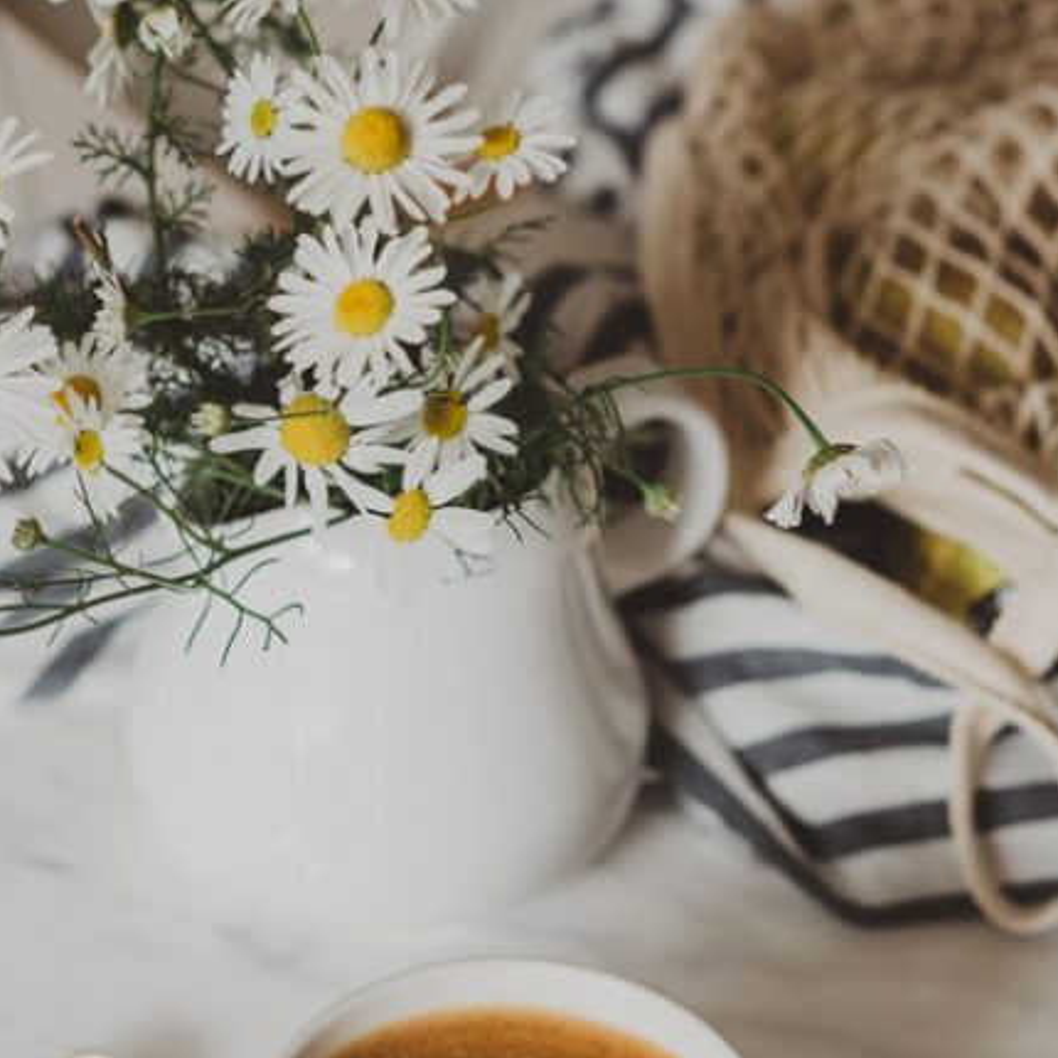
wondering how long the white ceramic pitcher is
I'd say 13.2 centimeters.

